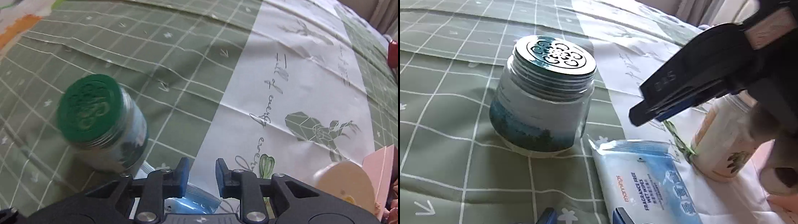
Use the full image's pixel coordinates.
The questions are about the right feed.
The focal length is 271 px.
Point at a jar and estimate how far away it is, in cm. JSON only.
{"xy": [545, 101], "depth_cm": 18.5}
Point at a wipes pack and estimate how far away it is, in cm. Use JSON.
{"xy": [649, 184], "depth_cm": 21.3}
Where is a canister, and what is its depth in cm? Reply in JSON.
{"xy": [724, 145], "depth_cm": 25.8}
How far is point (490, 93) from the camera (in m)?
0.251
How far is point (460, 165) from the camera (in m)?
0.184
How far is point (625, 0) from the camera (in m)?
1.013
